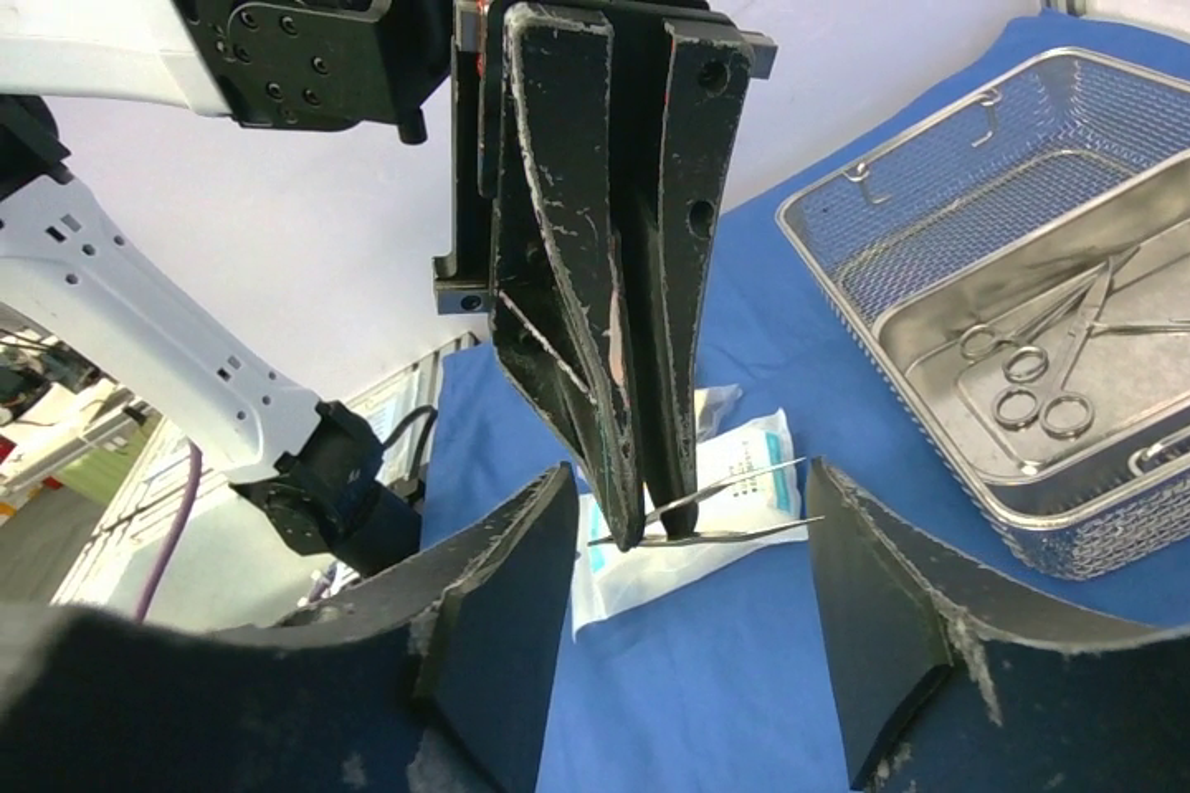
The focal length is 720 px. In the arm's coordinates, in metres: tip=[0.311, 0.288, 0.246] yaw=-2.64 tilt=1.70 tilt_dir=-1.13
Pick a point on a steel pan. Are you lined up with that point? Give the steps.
Steel pan: at (1157, 217)
Going straight down, the gripper lands: below the image
Offset right in the image ≈ 0.218 m
Offset up in the image ≈ 0.296 m
Image right, in the arm's axes = (cos(yaw), sin(yaw)) = (cos(-2.64), sin(-2.64)) = (-0.877, -0.481)
Image up, in the arm's axes = (-sin(yaw), cos(yaw)) = (0.481, -0.877)
Move = offset right × image right + offset up × image up = 0.218 × (-0.877, -0.481) + 0.296 × (0.481, -0.877) = (-0.049, -0.364) m
Target = tip + move = (0.311, 0.288) + (-0.049, -0.364) = (0.262, -0.076) m
Distance to move = √((-0.049)² + (-0.364)²) = 0.367 m
Lined up (within 0.02 m)? 0.367 ≥ 0.02, so no
